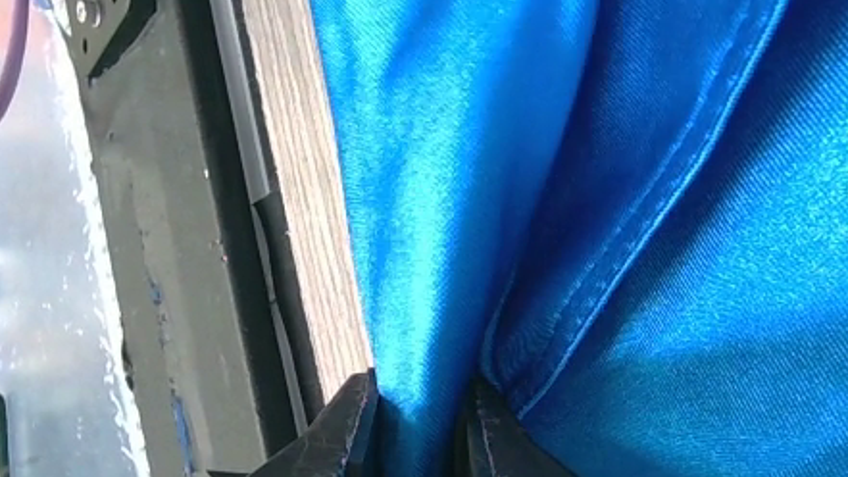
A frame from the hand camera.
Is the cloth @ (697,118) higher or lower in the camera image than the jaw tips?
Higher.
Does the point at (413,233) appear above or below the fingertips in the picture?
Above.
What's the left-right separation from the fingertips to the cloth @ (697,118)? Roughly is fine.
4 cm right.
